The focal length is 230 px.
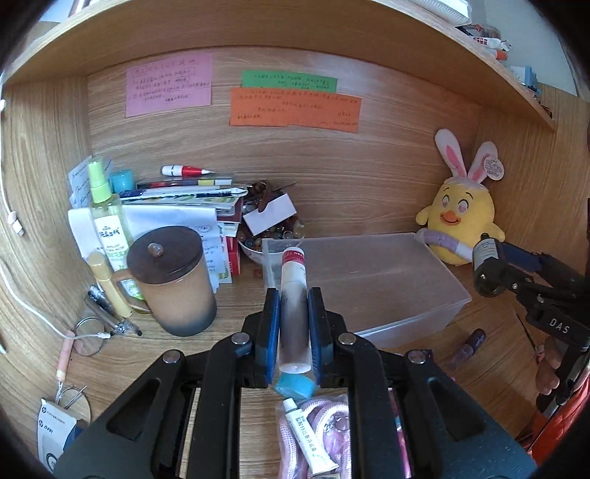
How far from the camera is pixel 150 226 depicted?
0.740ft

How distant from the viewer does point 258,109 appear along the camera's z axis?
30.0cm

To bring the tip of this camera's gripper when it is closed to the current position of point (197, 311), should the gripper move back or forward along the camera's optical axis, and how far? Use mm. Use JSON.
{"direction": "forward", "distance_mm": 101}

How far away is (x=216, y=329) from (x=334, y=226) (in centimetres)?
29.1

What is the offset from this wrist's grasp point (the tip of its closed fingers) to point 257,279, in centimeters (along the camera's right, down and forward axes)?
(-5.8, 3.0, 21.5)

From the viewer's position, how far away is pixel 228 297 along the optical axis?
0.31 metres

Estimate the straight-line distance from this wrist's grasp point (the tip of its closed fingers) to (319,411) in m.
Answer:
0.13

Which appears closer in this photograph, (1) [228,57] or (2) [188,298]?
(2) [188,298]

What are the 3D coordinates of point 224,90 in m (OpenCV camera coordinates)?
(-0.105, -0.219, 0.272)

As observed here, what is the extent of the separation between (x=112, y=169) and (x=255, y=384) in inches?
15.51

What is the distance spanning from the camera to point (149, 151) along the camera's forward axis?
294 mm

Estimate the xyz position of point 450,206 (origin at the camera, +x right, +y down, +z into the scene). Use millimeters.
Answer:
(303, -62, 361)

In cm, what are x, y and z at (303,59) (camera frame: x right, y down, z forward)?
(1.3, -26.9, 26.2)

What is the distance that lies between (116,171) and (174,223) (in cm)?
20.3

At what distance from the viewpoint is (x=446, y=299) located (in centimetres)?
27.4

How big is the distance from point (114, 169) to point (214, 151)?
191mm

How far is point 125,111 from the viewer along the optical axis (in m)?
0.24

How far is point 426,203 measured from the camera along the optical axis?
45.9cm

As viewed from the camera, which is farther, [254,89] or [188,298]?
[254,89]

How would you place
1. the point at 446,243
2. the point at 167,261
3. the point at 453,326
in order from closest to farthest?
the point at 167,261 < the point at 453,326 < the point at 446,243

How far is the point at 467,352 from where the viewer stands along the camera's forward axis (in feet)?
0.69

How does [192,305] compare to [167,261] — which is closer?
[167,261]

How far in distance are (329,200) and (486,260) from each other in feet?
0.98

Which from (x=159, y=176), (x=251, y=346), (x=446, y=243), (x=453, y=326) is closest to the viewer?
(x=251, y=346)

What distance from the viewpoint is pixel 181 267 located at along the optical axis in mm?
192

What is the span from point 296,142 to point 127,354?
39.8 cm

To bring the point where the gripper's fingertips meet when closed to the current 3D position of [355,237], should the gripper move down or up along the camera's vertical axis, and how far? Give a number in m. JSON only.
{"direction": "up", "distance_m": 0.036}
